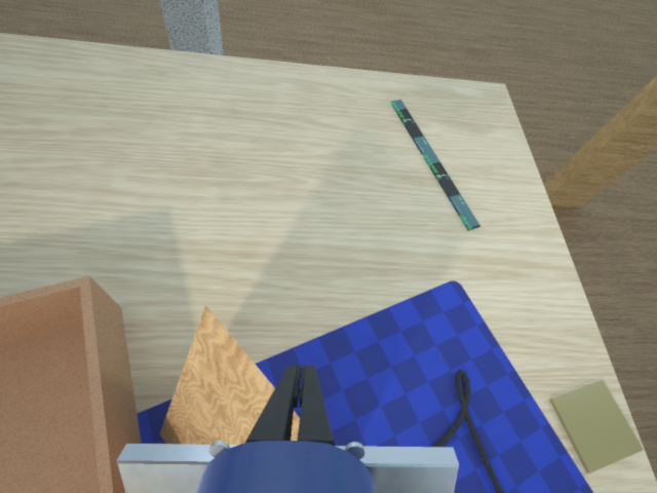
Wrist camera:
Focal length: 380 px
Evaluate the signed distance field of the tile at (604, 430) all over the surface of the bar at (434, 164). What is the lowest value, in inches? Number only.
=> 7.6
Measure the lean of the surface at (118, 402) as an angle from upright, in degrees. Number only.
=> 0
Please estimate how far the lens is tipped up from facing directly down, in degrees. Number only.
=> 30
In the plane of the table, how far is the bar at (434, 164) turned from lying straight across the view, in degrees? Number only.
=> 69
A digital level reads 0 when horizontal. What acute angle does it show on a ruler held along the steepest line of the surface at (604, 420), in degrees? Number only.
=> 0
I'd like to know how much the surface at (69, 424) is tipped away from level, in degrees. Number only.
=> 0
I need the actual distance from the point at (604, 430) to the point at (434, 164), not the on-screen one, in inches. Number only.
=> 13.1
